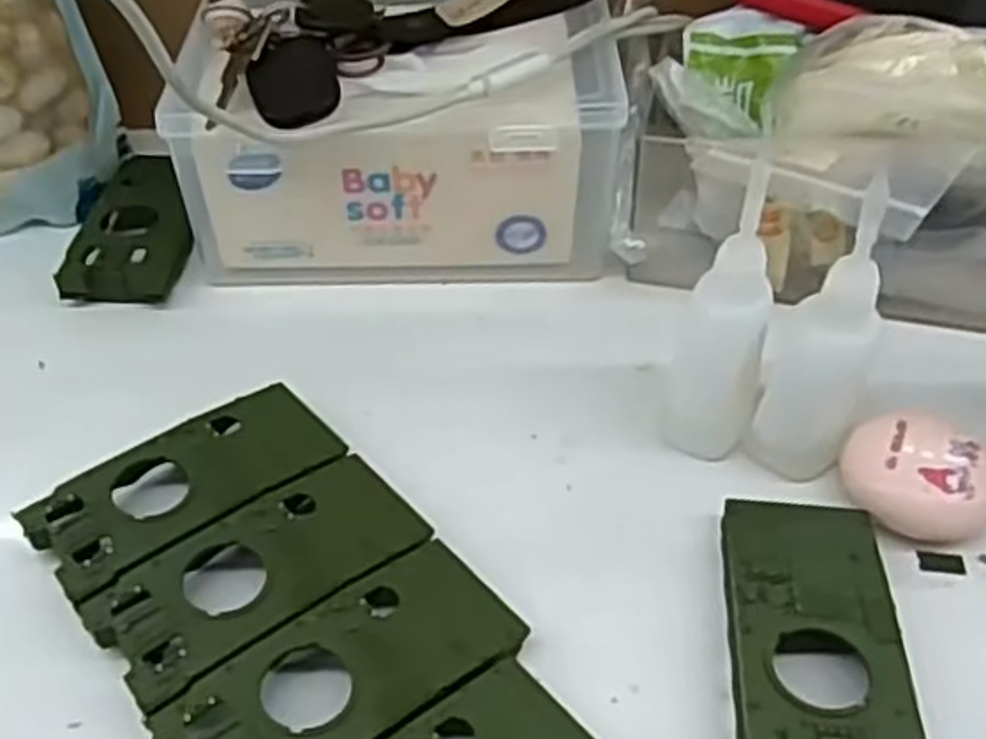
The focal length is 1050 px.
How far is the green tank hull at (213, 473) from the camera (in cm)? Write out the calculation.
Endpoints: (36, 550), (301, 400)
True span ≈ 10.5 cm
Span in the image = √((301 − 36)² + (550 − 400)²) = 305 px
Depth = focal length × true span / span in the image = 1050 × 10.5 / 305 = 36.1 cm
